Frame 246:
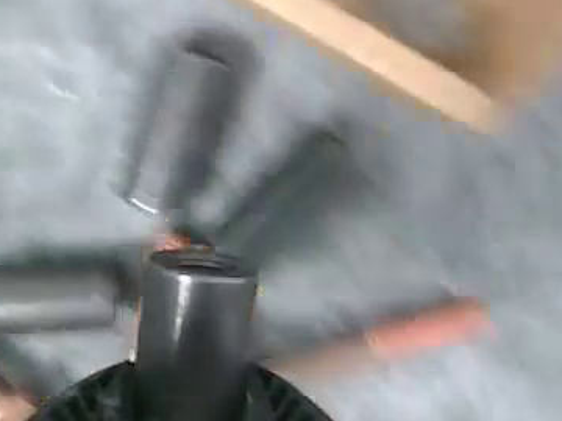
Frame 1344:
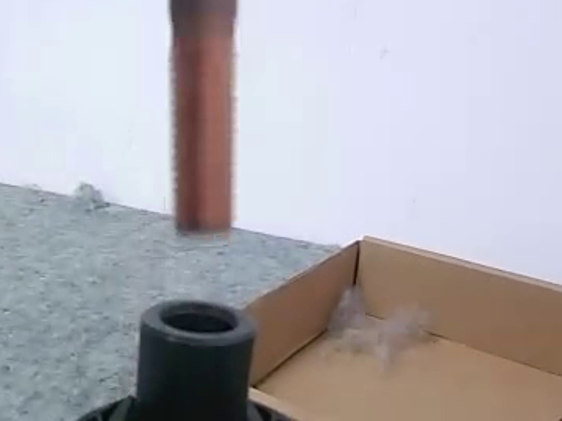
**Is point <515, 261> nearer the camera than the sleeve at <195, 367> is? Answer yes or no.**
no

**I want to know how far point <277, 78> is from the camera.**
Point <277, 78> sits about 477 millimeters away.

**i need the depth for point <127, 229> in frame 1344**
That's 502 millimeters.

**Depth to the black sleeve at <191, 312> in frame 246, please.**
Roughly 110 millimeters.

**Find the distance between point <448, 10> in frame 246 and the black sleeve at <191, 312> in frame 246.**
Somewhere around 96 millimeters.

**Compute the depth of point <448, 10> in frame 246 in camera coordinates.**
It's roughly 165 millimeters from the lens.

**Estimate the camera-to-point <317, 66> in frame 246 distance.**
166 millimeters or so.

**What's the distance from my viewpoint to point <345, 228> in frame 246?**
Maybe 172 millimeters.

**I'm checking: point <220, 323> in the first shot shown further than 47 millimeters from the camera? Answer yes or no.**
yes

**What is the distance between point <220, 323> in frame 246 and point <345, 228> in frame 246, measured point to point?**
approx 66 millimeters

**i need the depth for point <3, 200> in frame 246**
Approximately 166 millimeters.

